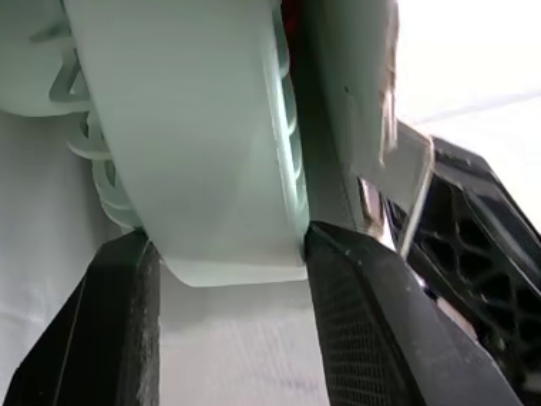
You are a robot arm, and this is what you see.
Quick one: depth of point 534,282? About 14.7 cm.
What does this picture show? A close-up of a pale green, curved object with loop-like ribs along its edges, positioned between two black gripper fingers above a light surface.
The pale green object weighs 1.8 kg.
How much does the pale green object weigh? The pale green object weighs 1.8 kg.
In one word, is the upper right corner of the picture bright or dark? Bright
